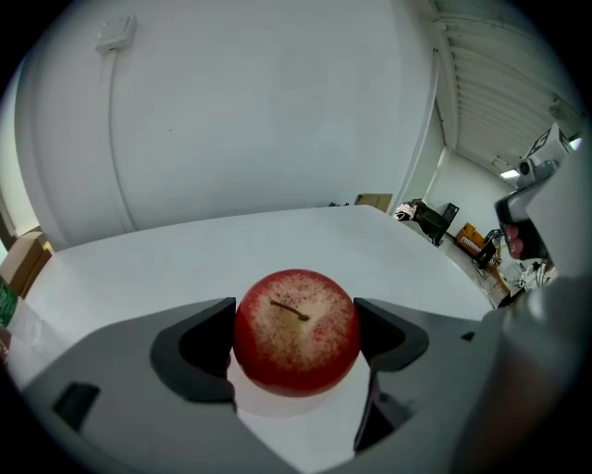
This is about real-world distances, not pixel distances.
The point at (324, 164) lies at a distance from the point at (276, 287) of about 55.0 centimetres.
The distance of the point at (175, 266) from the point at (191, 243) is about 6.5 centimetres.
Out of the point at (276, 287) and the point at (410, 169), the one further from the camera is the point at (410, 169).
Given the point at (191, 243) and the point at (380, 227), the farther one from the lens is the point at (380, 227).
